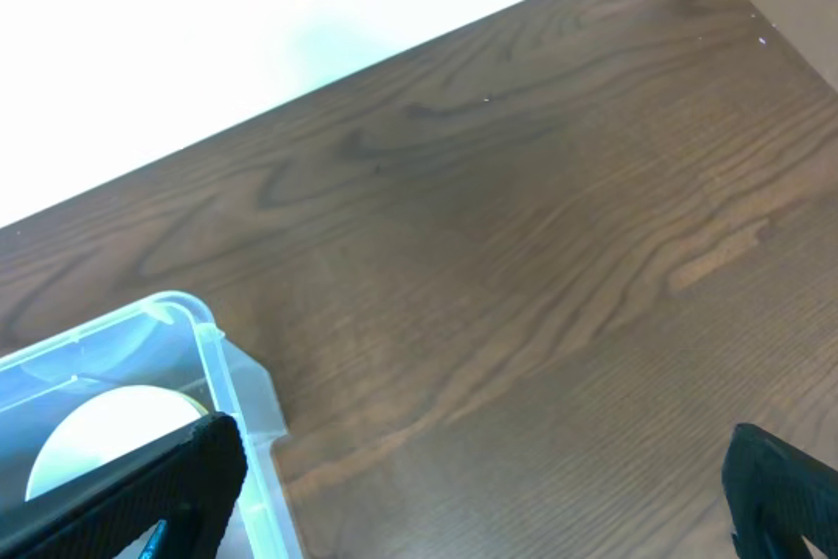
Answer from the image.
> Right or left: which way to slide the gripper toward the container at (155, 343)? Answer in JSON.
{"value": "left"}
> Is the container at (155, 343) beyond where the jaws end up after a 430 mm advance along their pointing direction? Answer in JSON.
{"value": false}
